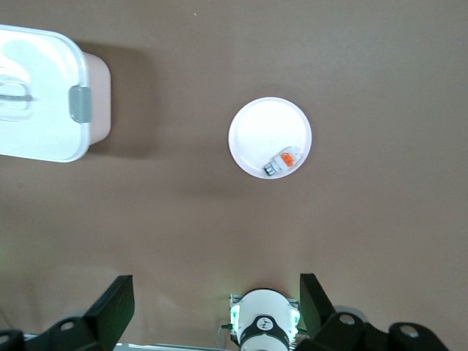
The white plate located at [270, 124] is roughly 18.3 cm across.
